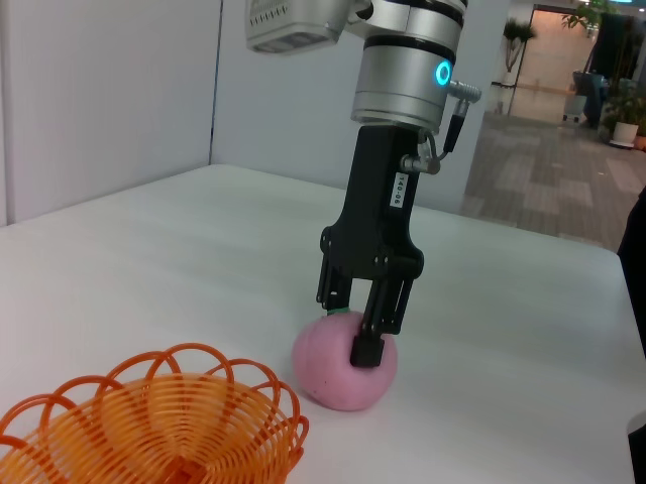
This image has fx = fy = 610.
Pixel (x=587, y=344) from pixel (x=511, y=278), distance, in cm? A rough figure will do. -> 14 cm
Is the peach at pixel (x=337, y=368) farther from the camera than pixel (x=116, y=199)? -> no
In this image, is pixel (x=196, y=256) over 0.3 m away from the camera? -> yes
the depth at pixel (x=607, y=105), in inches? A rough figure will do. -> 164 in
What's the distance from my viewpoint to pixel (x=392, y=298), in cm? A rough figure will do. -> 37 cm
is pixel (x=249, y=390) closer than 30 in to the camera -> yes
